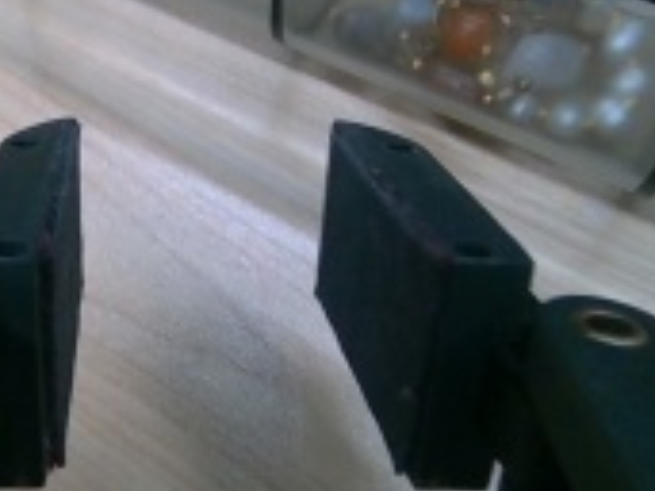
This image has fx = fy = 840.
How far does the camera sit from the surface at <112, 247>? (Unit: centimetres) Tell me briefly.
About 12.9 cm from the camera.
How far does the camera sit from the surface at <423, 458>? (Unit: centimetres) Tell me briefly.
About 8.2 cm from the camera.
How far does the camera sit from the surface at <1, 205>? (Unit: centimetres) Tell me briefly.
About 7.4 cm from the camera.
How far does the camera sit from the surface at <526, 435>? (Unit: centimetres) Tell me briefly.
About 7.4 cm from the camera.
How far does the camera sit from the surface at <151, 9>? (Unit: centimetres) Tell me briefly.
About 15.2 cm from the camera.
